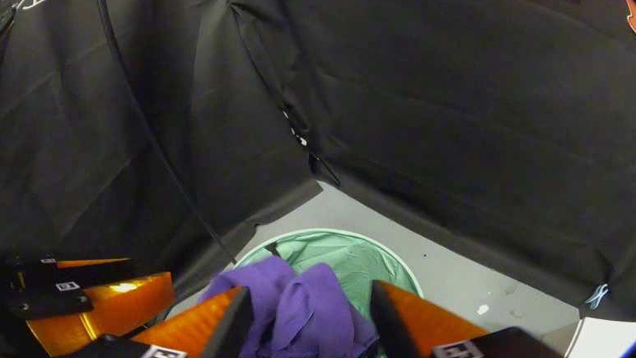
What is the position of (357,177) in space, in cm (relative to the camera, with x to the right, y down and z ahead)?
(15.2, -0.5, 99.4)

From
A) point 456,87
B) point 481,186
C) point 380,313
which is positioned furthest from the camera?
point 481,186

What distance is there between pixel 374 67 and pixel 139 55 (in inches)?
28.62

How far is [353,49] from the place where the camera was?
641mm

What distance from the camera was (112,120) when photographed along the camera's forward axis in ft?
1.909

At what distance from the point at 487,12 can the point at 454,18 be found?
8.3cm

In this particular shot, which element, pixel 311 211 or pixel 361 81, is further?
pixel 311 211

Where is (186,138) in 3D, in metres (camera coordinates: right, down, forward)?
(-0.460, -0.160, 0.838)

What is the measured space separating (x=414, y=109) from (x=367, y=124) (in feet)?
0.580

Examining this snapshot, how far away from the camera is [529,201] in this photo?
563 mm

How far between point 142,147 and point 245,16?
0.629 metres

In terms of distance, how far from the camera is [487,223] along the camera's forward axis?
705mm

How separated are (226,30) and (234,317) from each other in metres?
0.994

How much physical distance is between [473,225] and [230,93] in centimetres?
98.1

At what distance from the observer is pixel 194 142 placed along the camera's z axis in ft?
2.820

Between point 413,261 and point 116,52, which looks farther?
point 413,261

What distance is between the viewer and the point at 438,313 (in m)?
0.104

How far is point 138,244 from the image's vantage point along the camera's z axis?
744mm

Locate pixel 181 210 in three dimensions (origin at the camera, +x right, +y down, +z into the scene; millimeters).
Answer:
(-481, 128, 843)

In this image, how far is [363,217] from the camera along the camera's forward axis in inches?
38.54

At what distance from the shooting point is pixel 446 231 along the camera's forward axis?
0.833 metres

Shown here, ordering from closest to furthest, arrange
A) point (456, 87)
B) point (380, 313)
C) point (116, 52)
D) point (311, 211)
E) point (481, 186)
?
1. point (380, 313)
2. point (116, 52)
3. point (456, 87)
4. point (481, 186)
5. point (311, 211)

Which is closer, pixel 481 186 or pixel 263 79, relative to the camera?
pixel 481 186
